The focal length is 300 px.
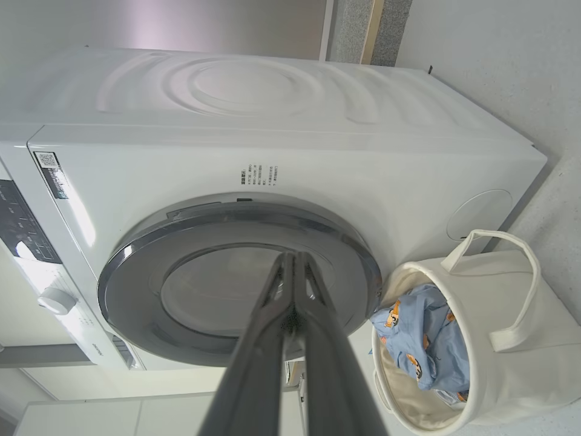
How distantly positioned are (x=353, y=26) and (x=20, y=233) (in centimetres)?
103.4

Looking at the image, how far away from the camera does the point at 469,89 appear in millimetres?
640

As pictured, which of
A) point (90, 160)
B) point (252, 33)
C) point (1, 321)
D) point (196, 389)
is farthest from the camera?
point (196, 389)

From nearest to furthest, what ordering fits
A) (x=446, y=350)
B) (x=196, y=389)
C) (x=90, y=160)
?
(x=90, y=160) < (x=446, y=350) < (x=196, y=389)

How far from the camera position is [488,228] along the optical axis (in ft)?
1.730

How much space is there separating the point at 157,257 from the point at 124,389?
2.230 metres

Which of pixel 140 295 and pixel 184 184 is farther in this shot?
pixel 140 295

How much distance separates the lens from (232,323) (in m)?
0.665

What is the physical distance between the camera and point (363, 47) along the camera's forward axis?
89.5 centimetres

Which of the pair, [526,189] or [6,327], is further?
[6,327]

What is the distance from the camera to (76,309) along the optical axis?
55.3 cm

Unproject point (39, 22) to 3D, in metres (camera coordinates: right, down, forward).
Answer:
(-0.847, -0.658, 0.966)

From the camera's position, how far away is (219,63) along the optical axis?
1.990 feet

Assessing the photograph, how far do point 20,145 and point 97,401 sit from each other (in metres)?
2.400

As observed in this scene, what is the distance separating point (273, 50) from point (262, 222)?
38.70 inches

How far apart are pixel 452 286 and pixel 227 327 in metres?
0.473

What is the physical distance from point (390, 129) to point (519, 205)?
0.290 m

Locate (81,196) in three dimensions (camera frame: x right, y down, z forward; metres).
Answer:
(-0.271, -0.028, 0.385)

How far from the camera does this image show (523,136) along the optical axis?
494 millimetres

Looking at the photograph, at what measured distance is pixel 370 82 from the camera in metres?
0.637

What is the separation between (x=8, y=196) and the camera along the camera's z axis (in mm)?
379

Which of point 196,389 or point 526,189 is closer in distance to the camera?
point 526,189

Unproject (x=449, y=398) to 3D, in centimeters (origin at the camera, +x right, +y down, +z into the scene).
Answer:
(28.2, 31.9, 51.5)
